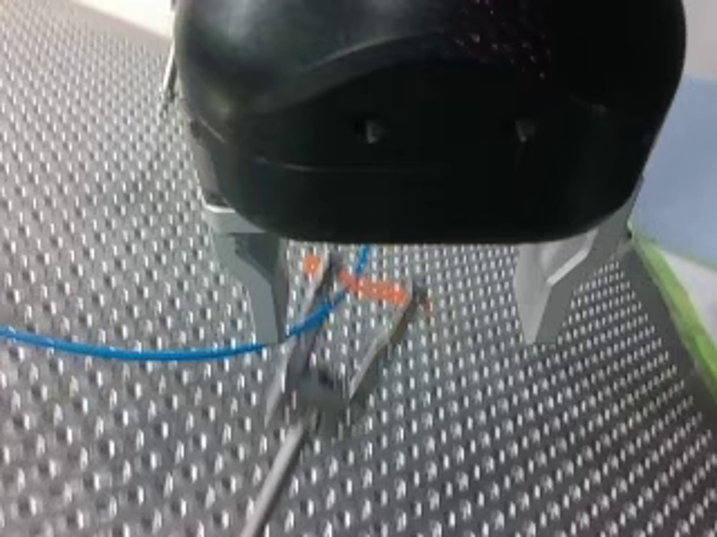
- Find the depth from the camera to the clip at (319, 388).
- 232 mm
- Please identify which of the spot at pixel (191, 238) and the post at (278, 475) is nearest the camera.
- The post at (278, 475)
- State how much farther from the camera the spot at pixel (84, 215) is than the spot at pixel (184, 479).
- 137 mm
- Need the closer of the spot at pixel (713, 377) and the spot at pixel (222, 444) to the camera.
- The spot at pixel (222, 444)
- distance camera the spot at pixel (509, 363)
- 513 mm
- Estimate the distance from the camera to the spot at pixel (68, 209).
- 461 mm
